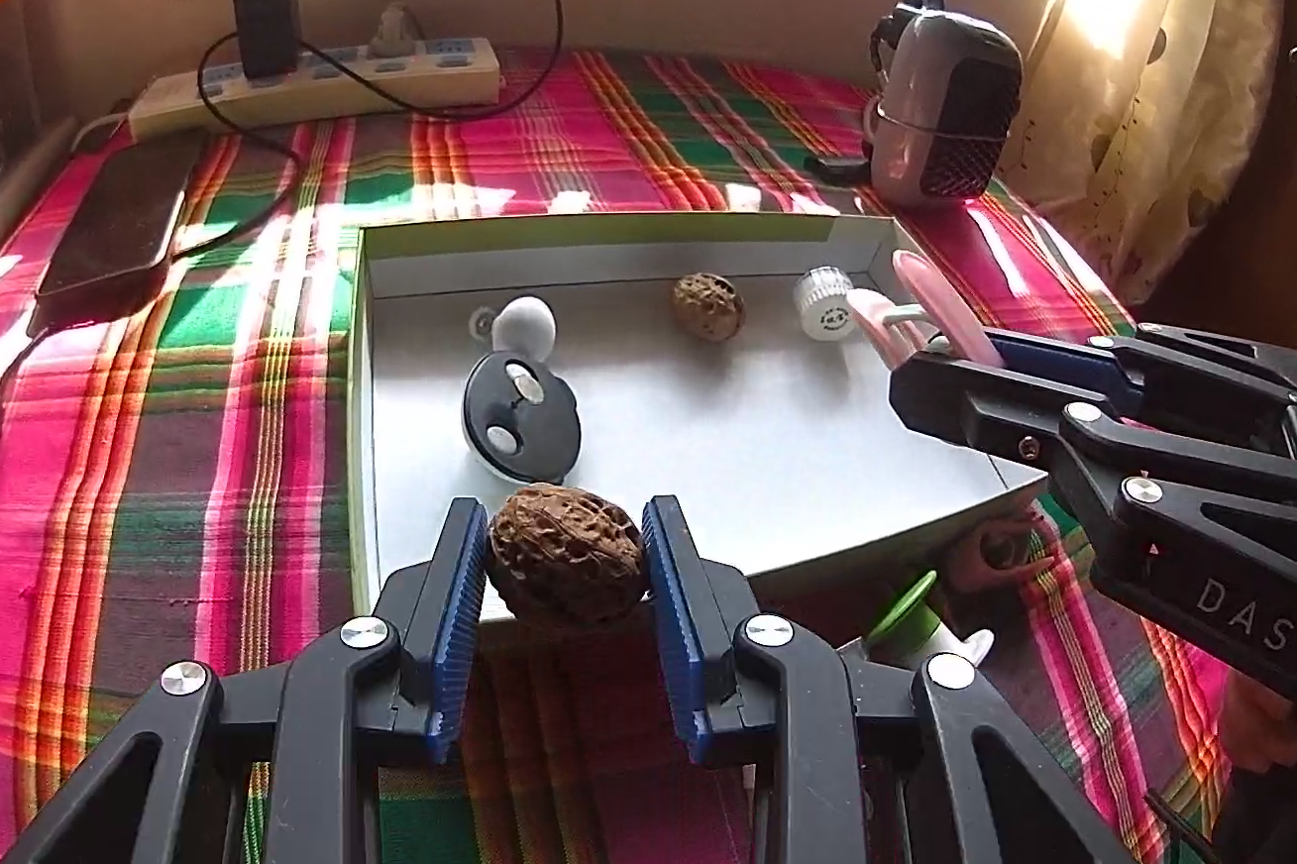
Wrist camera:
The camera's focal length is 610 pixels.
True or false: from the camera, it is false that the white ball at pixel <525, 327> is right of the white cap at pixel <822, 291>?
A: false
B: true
B
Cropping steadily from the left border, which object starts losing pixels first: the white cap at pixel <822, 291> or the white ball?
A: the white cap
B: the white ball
B
